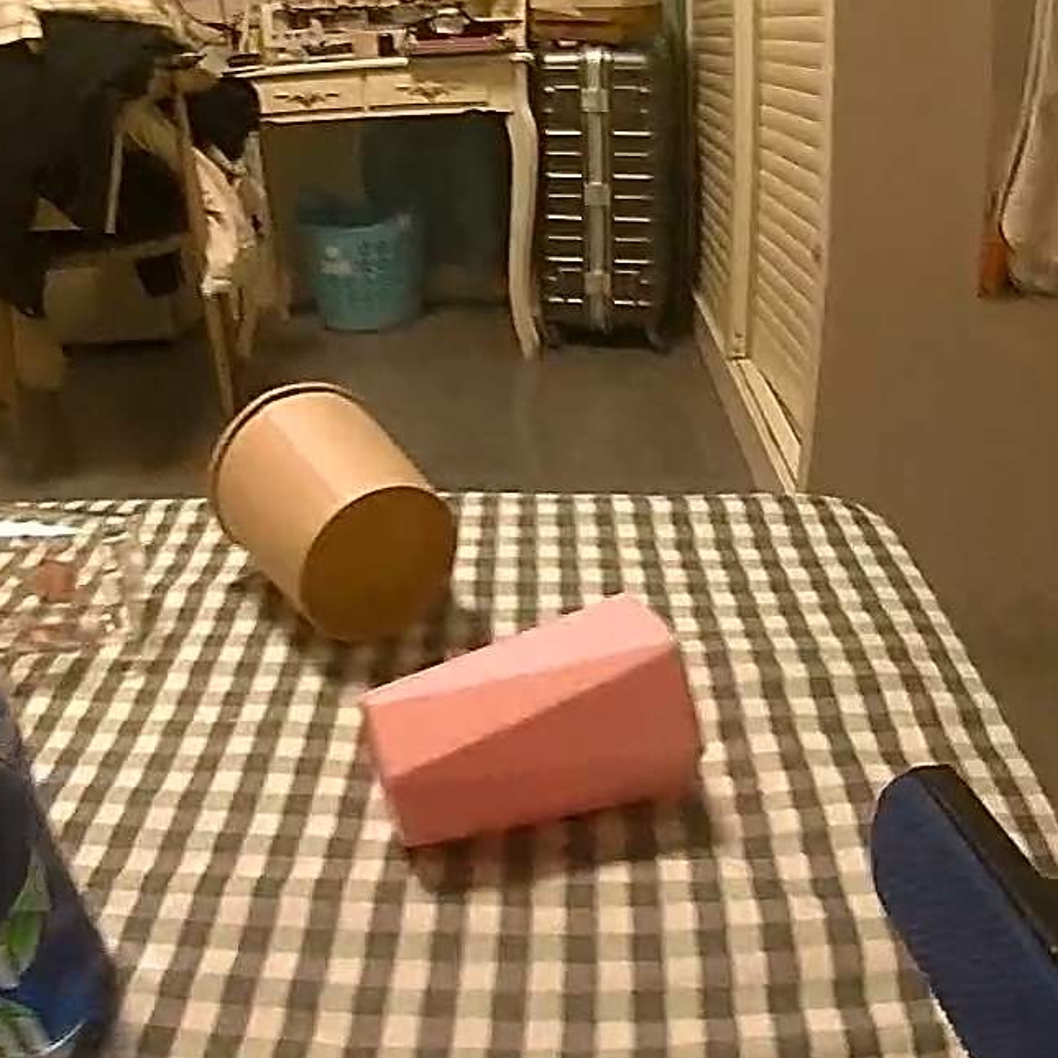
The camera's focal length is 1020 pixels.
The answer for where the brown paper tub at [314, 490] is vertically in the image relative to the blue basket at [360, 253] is down.
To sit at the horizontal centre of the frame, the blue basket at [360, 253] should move right.
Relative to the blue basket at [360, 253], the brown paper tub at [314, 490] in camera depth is closer.
